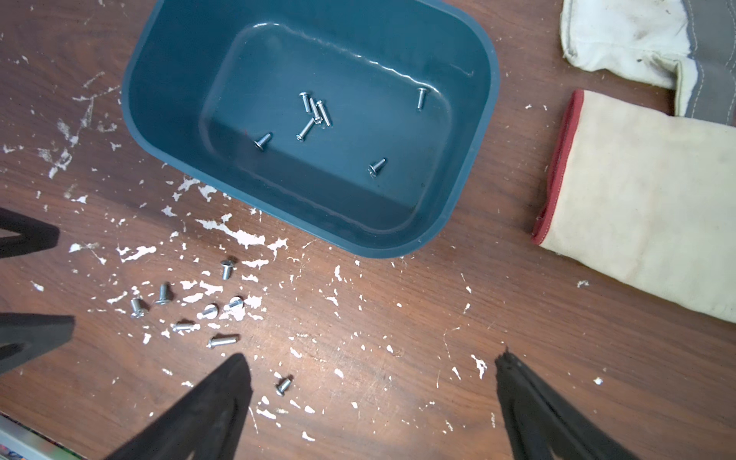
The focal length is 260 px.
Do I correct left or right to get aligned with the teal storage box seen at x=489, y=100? right
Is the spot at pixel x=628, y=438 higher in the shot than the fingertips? no
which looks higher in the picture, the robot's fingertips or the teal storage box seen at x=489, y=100 the teal storage box seen at x=489, y=100
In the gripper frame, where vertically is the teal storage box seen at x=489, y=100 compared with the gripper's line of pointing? up 0.080 meters
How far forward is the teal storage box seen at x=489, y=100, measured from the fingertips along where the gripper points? about 0.116 meters
